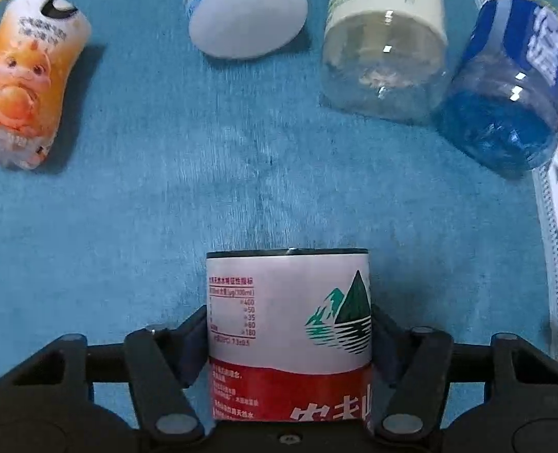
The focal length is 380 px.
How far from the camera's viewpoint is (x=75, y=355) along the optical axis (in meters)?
0.08

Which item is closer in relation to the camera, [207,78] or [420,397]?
[420,397]

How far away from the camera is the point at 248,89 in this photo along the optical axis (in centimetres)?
19.8

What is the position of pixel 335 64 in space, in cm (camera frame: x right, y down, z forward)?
(2.8, -8.2, 17.9)

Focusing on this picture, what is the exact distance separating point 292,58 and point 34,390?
0.648 ft

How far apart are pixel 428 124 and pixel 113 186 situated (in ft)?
0.57

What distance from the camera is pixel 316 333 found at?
10.7 centimetres

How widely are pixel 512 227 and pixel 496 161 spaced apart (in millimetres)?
40

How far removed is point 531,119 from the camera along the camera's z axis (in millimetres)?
146

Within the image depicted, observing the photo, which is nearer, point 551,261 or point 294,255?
point 294,255

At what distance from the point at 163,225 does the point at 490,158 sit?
0.18m

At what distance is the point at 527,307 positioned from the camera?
186 millimetres

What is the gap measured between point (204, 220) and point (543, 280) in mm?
198

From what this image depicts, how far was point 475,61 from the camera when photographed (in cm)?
15.7

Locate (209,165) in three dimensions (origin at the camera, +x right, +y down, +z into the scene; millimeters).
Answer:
(-35, -31, 192)

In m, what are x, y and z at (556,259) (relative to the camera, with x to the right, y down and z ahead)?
(0.171, 0.020, 0.190)

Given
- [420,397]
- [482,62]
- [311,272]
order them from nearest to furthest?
[420,397] < [311,272] < [482,62]

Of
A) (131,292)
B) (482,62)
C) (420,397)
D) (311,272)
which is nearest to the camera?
(420,397)

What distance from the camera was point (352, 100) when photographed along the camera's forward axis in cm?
19.2

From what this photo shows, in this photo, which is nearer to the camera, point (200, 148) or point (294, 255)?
point (294, 255)

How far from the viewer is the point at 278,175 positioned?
0.19 metres

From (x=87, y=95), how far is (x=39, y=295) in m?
0.12

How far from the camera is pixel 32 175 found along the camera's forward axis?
7.40 inches
